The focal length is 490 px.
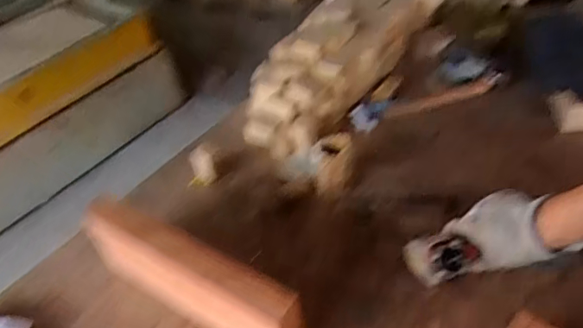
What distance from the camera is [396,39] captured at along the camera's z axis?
1.009m

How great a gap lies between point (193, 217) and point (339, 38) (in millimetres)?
468

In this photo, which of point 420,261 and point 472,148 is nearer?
point 420,261

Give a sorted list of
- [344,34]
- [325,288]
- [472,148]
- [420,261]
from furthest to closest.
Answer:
[344,34] > [472,148] > [325,288] > [420,261]

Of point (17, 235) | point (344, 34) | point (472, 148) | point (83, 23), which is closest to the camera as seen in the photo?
point (472, 148)

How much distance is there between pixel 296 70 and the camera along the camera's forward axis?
3.287ft

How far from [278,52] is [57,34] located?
1004 mm

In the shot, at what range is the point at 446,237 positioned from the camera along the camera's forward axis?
2.055ft

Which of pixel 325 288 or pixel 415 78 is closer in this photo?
pixel 325 288

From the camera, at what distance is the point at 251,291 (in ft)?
1.986

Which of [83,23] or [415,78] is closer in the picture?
[415,78]

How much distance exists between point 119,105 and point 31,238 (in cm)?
71.2

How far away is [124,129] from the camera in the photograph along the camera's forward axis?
1.944 m

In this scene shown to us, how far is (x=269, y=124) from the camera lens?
40.30 inches

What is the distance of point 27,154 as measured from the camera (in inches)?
73.94

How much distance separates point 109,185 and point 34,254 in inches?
16.80

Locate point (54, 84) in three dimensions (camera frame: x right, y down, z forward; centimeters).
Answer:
(-82.3, -27.8, 173.3)

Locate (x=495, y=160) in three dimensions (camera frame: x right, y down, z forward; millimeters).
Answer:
(367, -7, 878)

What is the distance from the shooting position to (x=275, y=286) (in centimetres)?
61.2

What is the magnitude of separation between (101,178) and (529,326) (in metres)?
1.863

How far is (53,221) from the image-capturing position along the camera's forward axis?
207.8 centimetres

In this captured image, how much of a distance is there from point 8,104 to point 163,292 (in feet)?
4.376

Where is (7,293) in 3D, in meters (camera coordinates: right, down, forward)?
(-0.435, 0.199, 0.763)
